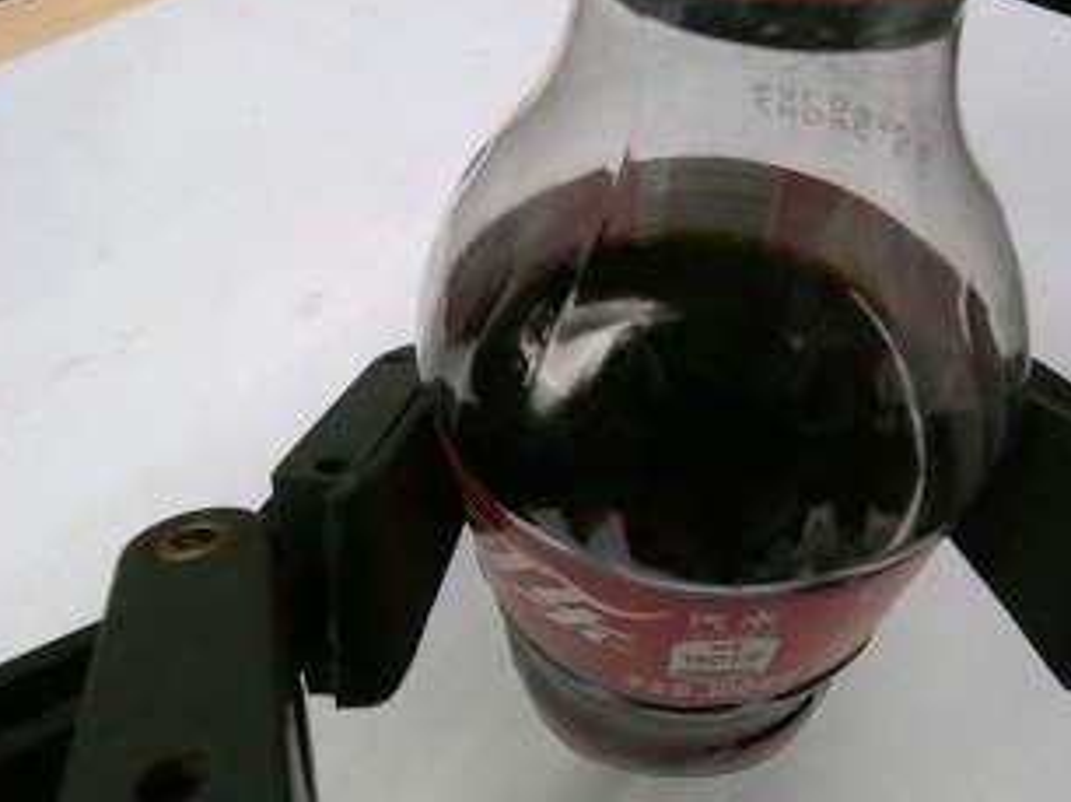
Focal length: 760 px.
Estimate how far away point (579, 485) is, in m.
0.07
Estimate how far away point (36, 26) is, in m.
0.38
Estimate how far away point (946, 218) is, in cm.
6.8
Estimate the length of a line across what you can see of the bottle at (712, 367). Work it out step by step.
True size ≈ 6.5 cm
Edges: (421, 367), (1023, 367)
Size in pixels = 1023 − 421 = 602 px
